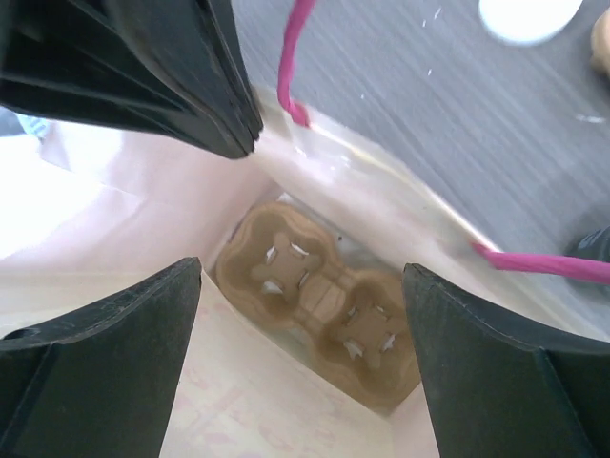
[request] Which is more close to camera, the surface at (x=32, y=348) or the surface at (x=60, y=319)?
[reply] The surface at (x=32, y=348).
[request] Depth of the surface at (x=464, y=38) from the viewer?
[reply] 15.2 in.
[request] How far does the camera sit from the surface at (x=404, y=365)?
[reply] 12.4 in.
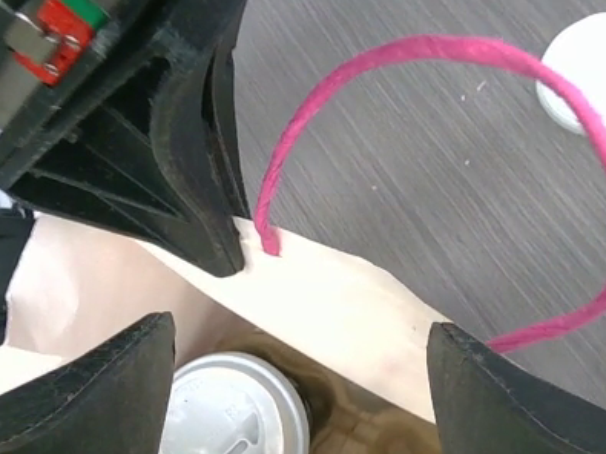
[request] Which is more close to camera, the surface at (x=98, y=437) or the surface at (x=163, y=301)?
[reply] The surface at (x=98, y=437).
[request] Depth of the surface at (x=273, y=430) from the viewer?
[reply] 11.9 in.
[request] How far does the camera sit from the surface at (x=404, y=227)?
[reply] 17.9 in.
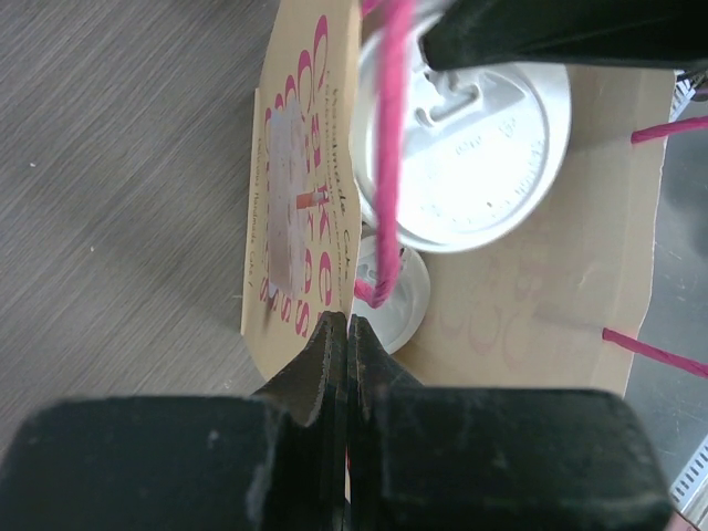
[request] Which is more close to camera, the surface at (x=58, y=179) or the surface at (x=565, y=48)?
[reply] The surface at (x=565, y=48).
[request] Depth of the surface at (x=168, y=357) from the viewer?
[reply] 14.2 in.
[request] How far does the camera sit from the surface at (x=134, y=300)?
[reply] 13.8 in.
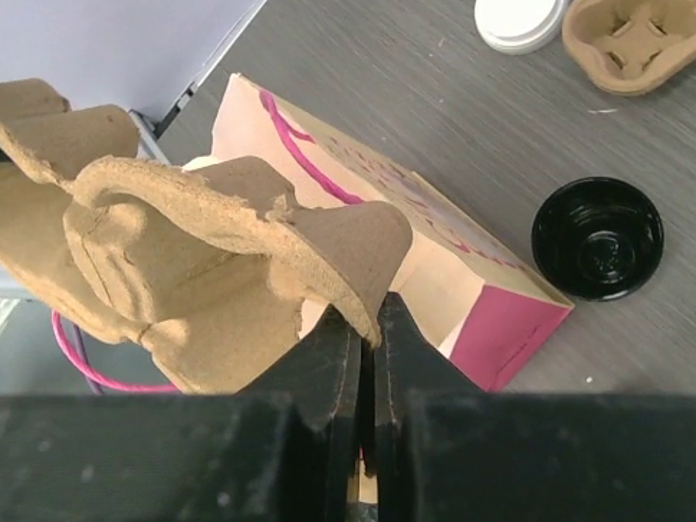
[request] Which is more close to camera, the surface at (x=442, y=406) or the surface at (x=249, y=309)?
[reply] The surface at (x=442, y=406).
[request] Depth of the surface at (x=679, y=259) from the viewer?
[reply] 17.7 in.
[request] How far does the camera sit from the surface at (x=414, y=296)?
[reply] 10.8 in.
